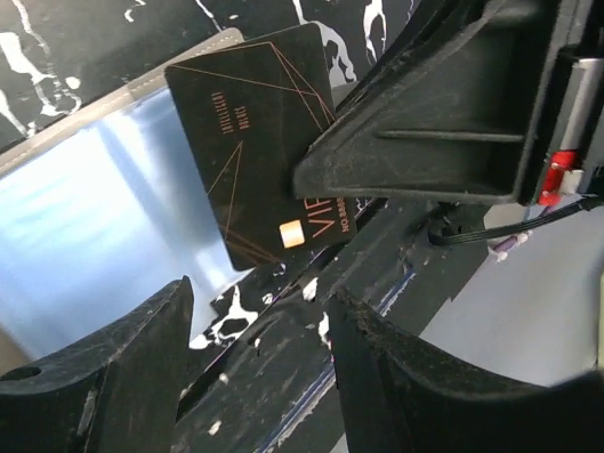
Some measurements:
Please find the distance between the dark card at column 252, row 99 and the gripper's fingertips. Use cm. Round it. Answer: 7 cm
